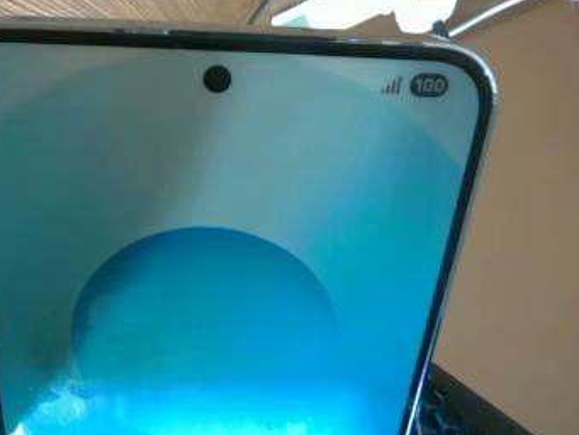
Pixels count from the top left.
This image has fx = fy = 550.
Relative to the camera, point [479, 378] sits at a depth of eighty-six centimetres.
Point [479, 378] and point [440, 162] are eighty-six centimetres apart.
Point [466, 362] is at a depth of eighty-six centimetres.
